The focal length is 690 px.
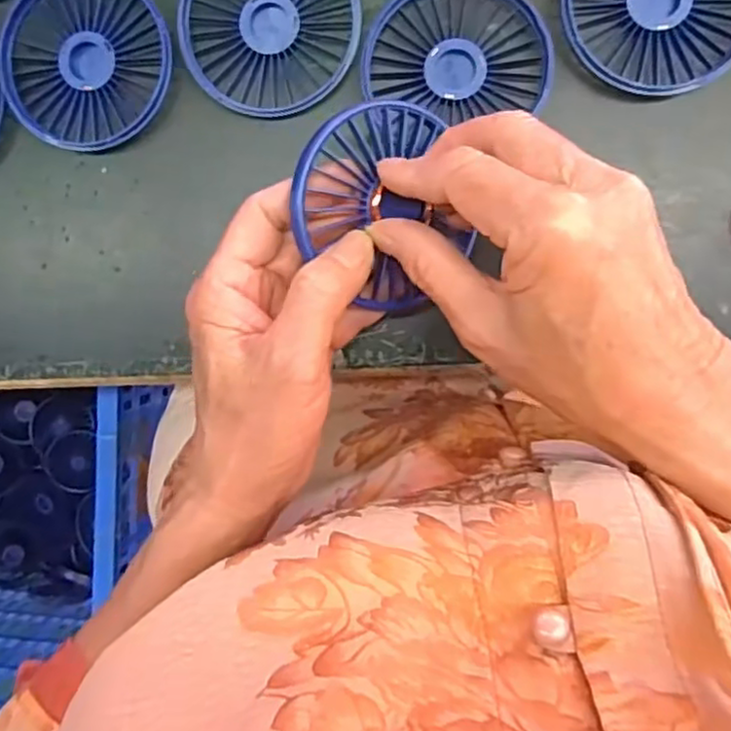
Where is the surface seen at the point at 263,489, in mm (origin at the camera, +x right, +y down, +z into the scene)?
(-41, 44, 269)

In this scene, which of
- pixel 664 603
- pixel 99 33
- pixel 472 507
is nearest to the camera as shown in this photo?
pixel 664 603

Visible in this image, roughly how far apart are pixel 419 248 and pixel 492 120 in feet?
0.178

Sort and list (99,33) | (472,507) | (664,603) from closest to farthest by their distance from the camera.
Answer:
(664,603) < (472,507) < (99,33)

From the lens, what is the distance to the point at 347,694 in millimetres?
202

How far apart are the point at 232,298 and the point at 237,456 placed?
0.060 m

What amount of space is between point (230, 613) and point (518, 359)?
126 mm

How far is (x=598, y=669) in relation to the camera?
0.672 feet

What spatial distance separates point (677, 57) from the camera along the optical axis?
1.039 feet

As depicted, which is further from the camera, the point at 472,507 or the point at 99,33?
the point at 99,33

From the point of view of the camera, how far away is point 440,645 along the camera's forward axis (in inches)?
8.52

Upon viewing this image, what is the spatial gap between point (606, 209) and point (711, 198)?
150 millimetres

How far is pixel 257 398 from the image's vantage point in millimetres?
254

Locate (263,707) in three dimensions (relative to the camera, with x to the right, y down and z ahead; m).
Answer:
(-0.029, 0.091, 0.200)

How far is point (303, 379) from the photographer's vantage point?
0.829 feet

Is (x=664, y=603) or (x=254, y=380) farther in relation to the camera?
(x=254, y=380)

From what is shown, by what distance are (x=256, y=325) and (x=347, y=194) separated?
0.223ft

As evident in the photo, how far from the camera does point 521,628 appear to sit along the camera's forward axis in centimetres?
21.9

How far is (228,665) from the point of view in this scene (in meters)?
0.212

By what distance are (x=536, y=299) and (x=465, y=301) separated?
3.4 cm

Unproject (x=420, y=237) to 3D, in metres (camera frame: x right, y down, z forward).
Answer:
(0.020, -0.052, 0.260)

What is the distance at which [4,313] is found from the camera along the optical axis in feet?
1.127
